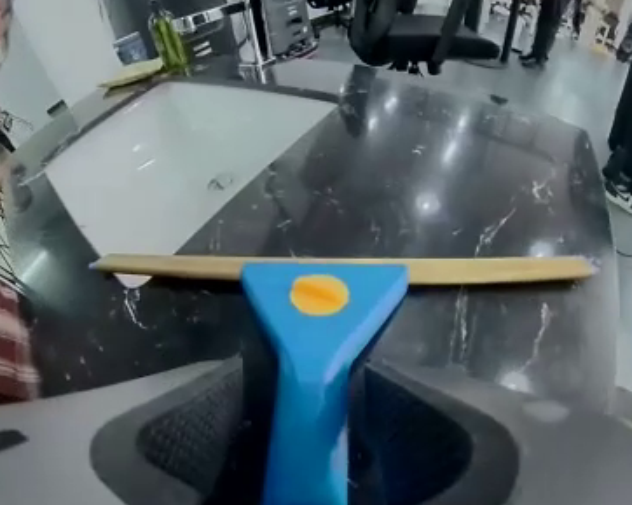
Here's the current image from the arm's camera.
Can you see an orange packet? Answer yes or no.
no
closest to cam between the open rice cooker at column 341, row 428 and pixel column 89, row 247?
no open rice cooker in view
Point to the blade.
column 343, row 269
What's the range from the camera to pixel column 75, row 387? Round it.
5 inches
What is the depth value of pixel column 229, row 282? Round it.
6 inches
